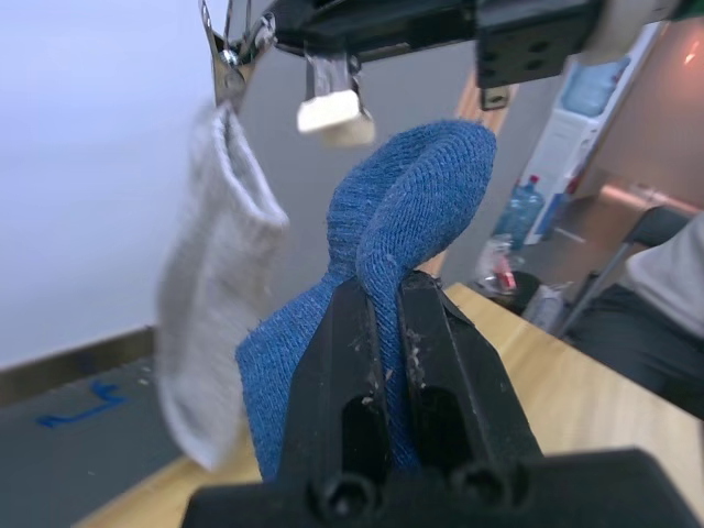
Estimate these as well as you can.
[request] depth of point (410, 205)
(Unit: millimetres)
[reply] ~97 mm.
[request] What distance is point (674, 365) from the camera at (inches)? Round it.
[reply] ~34 in.
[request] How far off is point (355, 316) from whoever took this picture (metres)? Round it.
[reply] ~0.08 m.
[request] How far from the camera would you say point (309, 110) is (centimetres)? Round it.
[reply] ~15 cm.
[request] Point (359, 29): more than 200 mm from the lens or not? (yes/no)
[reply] No.
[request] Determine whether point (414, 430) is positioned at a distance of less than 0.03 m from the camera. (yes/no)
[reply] No.
